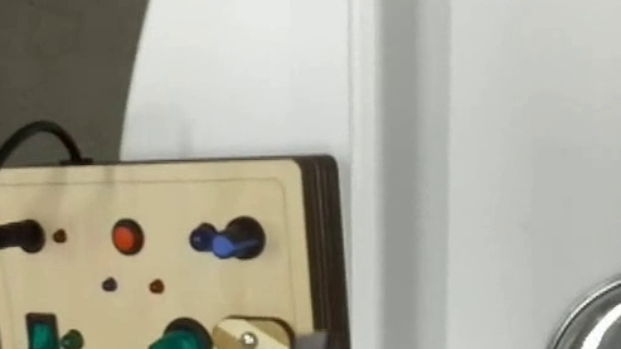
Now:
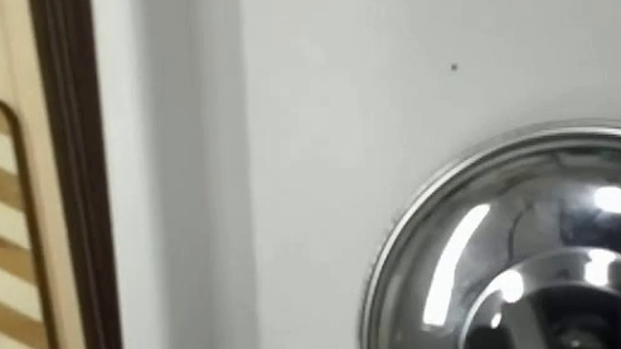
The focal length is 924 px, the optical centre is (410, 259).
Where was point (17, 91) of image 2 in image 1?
[295, 315]
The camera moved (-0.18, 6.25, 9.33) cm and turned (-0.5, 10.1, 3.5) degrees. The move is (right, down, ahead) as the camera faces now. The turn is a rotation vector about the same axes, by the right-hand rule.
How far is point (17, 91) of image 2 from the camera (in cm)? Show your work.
Match in image 1: (295, 315)
Lens distortion: small
With the camera's turn undone = (295, 315) rotated by (0.5, -10.1, -3.5) degrees = (128, 321)
Parallax in y = 321 - 91 = 230 px
Pixels from centre = 321 - 259 = 62 px
Depth = (focal length * move down - pixels from centre * move ahead) / parallax = (924 * 6.25 - 62 * 9.33) / 230 = (5775 - 578.46) / 230 = 5196.54 / 230 = 22.6 cm
